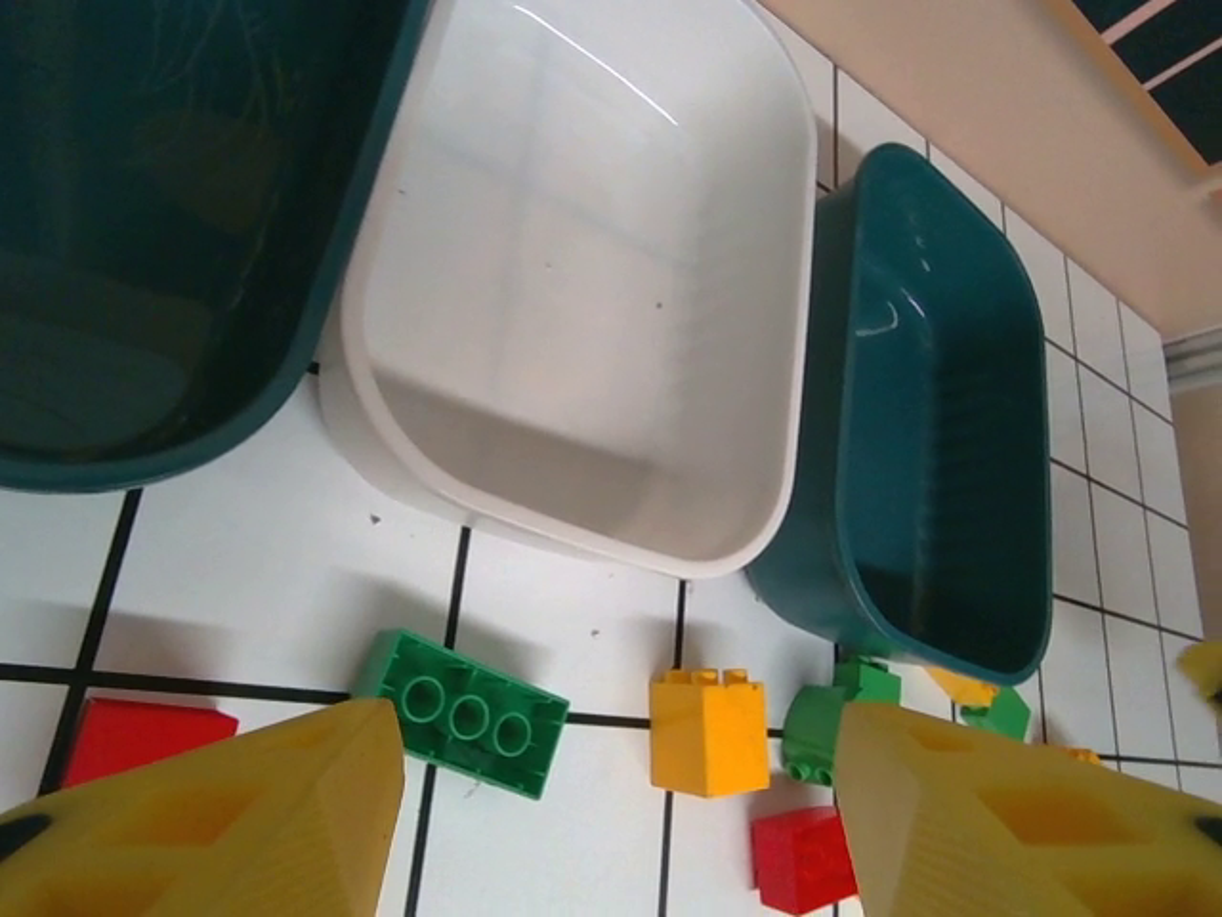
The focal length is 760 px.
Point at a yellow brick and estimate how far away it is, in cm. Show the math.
Position in the image: (707, 728)
Opposite edges: (710, 669), (710, 797)
Apparent size = 797 - 669 = 128 px
Real size: about 4.4 cm
Depth = focal length * real size / apparent size = 760 * 4.4 / 128 = 26.1 cm
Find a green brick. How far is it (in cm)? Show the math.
Position in the image: (463, 711)
Opposite edges: (359, 671), (552, 754)
Apparent size = sqrt((552 - 359)^2 + (754 - 671)^2) = 210 px
Real size: about 6.6 cm
Depth = focal length * real size / apparent size = 760 * 6.6 / 210 = 23.9 cm
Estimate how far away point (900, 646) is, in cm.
29.0
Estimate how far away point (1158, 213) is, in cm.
57.5
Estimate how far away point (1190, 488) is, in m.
0.709
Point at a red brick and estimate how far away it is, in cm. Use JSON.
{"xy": [802, 856], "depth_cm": 29.4}
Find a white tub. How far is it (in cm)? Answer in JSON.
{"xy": [573, 287], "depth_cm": 30.8}
